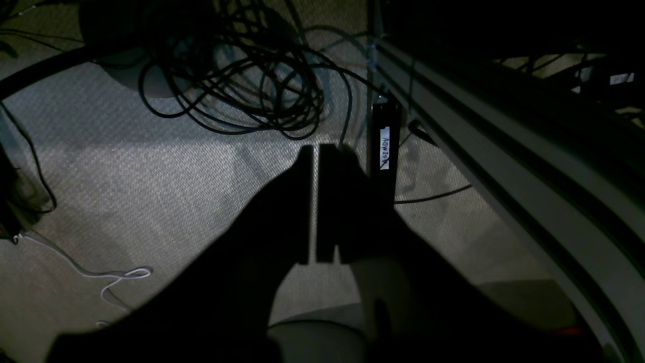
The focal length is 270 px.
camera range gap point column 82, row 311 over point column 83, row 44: 47.9 centimetres
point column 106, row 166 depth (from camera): 65.9 centimetres
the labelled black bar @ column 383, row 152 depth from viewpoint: 58.2 centimetres
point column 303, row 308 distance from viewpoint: 101.8 centimetres
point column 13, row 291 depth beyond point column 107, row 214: 16.2 centimetres
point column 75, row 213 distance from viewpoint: 73.4 centimetres
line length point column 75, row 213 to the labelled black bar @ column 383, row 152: 83.0 centimetres
